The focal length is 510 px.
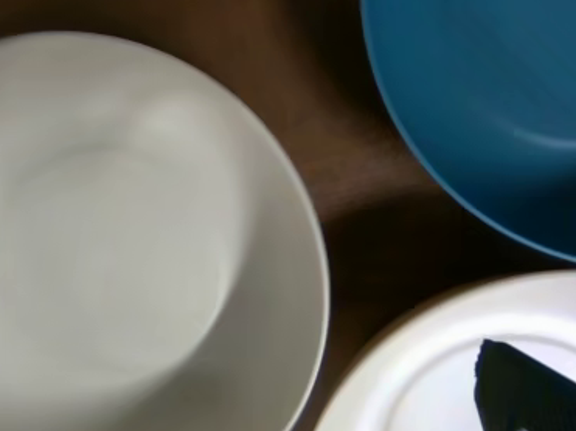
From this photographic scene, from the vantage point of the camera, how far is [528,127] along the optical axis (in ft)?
0.78

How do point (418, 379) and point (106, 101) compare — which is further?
point (418, 379)

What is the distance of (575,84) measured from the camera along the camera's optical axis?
9.30 inches

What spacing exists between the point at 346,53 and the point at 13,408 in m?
0.23

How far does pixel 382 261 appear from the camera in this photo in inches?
9.67

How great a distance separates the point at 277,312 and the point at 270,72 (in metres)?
0.11

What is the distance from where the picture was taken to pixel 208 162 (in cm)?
22.6

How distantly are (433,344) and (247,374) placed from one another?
85 millimetres

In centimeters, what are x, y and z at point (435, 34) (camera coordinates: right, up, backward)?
(6.4, 8.0, -22.9)

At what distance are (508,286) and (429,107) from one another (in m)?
0.08

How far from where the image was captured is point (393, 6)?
0.21m

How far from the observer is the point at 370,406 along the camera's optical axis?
0.24 m

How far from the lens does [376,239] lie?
24.4 centimetres

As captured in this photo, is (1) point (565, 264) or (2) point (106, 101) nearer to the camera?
(2) point (106, 101)

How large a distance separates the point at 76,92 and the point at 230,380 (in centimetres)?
15.4

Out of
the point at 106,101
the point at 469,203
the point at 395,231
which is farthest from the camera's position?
the point at 395,231

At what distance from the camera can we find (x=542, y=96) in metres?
0.24

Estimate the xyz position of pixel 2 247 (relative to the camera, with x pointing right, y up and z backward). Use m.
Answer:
(-0.145, -0.017, -0.238)

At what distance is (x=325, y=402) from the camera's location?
253 millimetres

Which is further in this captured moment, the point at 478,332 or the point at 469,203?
the point at 478,332

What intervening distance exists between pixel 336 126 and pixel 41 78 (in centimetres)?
13.4

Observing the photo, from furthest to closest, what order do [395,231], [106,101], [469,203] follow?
[395,231]
[106,101]
[469,203]

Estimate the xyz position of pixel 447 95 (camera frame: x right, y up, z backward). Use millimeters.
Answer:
(69, 53, -231)
